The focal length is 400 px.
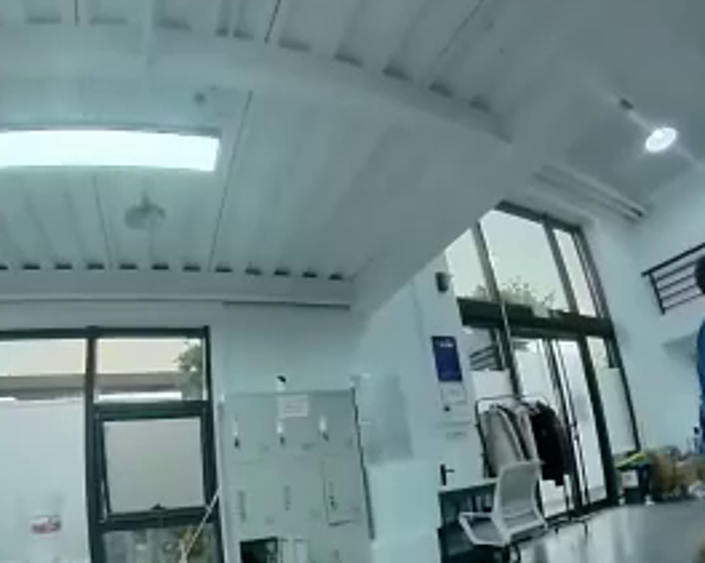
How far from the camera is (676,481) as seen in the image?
4123 millimetres

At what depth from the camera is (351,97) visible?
1766mm

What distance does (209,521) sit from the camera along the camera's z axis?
8.721ft

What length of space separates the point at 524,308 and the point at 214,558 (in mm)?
4695

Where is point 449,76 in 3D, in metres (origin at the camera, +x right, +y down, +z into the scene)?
(0.468, -1.006, 1.960)

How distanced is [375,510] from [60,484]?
240.2cm

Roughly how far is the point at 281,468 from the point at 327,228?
5.595 feet

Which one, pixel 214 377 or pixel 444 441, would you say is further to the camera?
pixel 444 441

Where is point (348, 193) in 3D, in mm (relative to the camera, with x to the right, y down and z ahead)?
(-23, -564, 2661)

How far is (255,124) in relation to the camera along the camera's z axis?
204.2 centimetres

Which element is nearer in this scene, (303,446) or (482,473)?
(303,446)

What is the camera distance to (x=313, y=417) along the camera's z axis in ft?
8.582

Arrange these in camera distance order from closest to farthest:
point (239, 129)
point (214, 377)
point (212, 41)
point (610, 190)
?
point (212, 41)
point (239, 129)
point (214, 377)
point (610, 190)

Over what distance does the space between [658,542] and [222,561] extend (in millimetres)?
3710

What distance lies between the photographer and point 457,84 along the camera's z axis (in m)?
2.007

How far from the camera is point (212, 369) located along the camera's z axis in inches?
119.09

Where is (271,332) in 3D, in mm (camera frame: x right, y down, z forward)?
(-681, 410, 3346)

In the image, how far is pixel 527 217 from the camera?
6330mm

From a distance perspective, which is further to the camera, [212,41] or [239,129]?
[239,129]

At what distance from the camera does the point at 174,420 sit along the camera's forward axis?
2.947 metres

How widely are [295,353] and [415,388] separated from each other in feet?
3.823

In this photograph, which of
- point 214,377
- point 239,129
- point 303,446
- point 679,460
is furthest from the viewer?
point 679,460

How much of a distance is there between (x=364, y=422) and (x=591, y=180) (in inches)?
214.53
